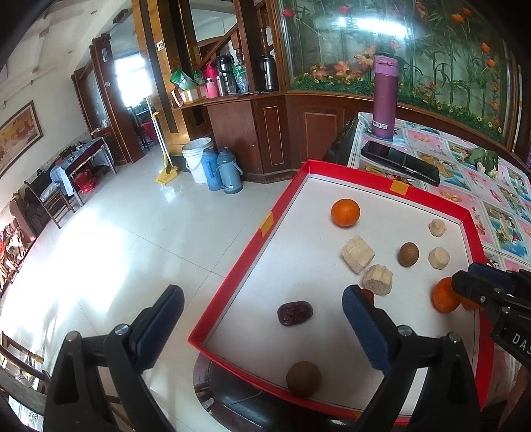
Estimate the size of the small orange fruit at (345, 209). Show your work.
Real size ≈ 2.9 cm
Edges: (345, 198), (345, 227)
Apparent size = 227 − 198 = 29 px
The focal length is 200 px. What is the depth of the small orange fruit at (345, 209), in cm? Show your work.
Depth = focal length × real size ÷ apparent size = 200 × 2.9 ÷ 29 = 20.0 cm
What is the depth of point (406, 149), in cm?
37.1
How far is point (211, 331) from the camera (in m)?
0.14
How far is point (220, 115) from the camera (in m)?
1.36
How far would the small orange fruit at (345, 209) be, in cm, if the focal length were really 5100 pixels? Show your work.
Depth = focal length × real size ÷ apparent size = 5100 × 2.9 ÷ 29 = 510.0 cm
